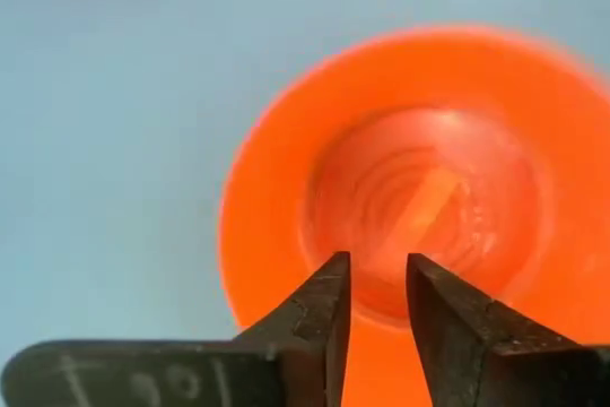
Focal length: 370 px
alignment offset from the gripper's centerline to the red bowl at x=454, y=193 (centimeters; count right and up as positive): [2.9, 1.4]
